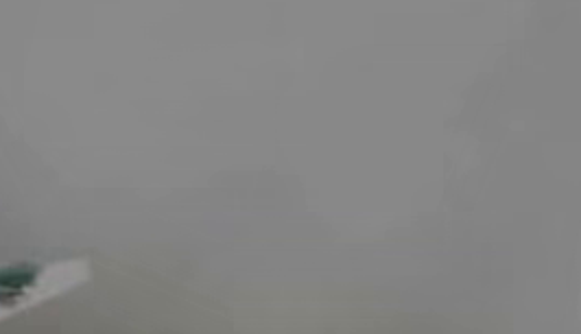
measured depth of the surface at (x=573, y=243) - 0.649 meters
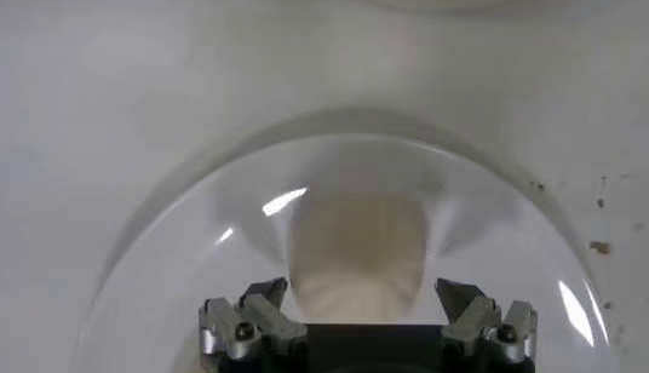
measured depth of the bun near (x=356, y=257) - 0.245 meters
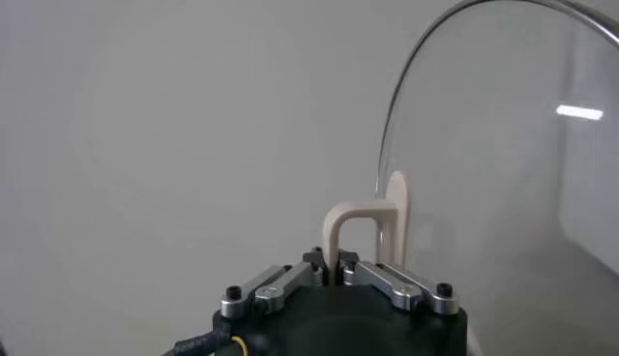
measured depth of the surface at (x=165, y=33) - 0.627 meters
